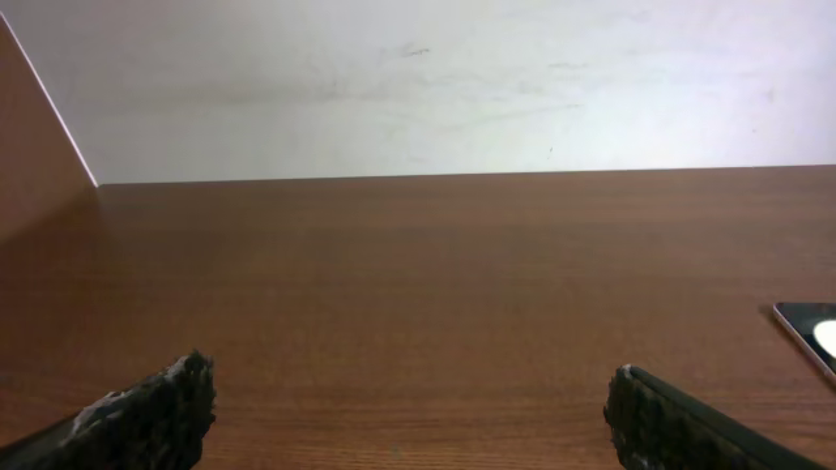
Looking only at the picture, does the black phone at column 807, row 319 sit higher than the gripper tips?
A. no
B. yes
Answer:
B
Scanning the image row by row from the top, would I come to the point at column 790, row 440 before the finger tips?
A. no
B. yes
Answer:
A
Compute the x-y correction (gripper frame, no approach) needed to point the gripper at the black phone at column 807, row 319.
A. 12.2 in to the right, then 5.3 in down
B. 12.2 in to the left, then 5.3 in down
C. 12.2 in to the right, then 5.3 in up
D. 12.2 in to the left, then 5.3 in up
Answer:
A
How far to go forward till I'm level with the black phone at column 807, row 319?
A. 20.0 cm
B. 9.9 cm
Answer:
A
